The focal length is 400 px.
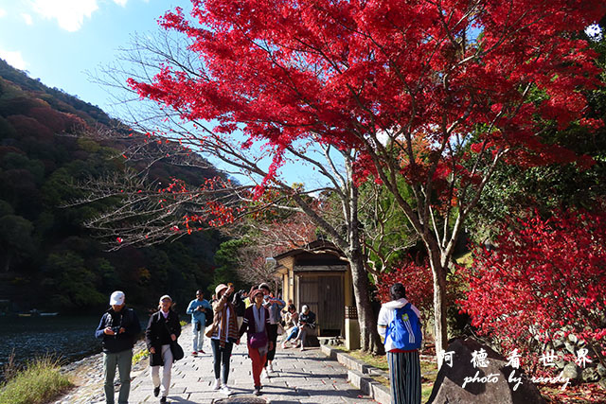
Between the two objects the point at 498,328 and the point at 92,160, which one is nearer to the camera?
the point at 498,328

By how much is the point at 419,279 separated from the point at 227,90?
7.12 m

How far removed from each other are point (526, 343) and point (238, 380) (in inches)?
216

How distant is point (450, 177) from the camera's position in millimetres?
10828

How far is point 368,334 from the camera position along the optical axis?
10.9 metres

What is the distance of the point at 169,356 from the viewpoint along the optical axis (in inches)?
258

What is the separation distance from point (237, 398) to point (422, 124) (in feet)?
19.4

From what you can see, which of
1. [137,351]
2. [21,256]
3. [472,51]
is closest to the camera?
[472,51]

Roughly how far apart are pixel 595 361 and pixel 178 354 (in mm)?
6836

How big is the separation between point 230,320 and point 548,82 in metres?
6.96

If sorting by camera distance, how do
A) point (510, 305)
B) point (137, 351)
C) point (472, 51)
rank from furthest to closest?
point (137, 351) > point (472, 51) > point (510, 305)

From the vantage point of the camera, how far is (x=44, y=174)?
44094mm

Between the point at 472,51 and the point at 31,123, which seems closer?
the point at 472,51

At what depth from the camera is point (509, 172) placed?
33.0 ft

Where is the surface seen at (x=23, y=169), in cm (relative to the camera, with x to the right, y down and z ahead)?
(-2885, -332, 4144)

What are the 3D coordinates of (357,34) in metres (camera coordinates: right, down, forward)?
(0.89, -2.74, 6.56)

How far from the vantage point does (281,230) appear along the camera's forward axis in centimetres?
1997

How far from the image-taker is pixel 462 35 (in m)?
6.87

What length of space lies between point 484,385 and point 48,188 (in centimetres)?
4824

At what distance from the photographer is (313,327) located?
1374cm

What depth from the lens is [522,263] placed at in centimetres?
597

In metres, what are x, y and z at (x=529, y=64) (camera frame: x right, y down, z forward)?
(3.75, -2.27, 6.65)

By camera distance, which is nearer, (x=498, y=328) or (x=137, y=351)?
(x=498, y=328)
